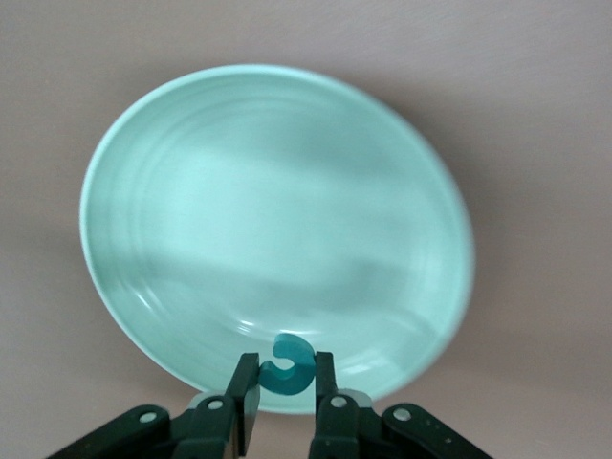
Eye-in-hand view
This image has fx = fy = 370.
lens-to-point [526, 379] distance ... 8.9 inches.
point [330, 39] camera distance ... 6.4 inches.
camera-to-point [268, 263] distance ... 8.3 inches.
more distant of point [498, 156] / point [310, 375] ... Point [498, 156].
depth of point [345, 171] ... 7.2 inches.
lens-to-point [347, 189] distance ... 7.3 inches.
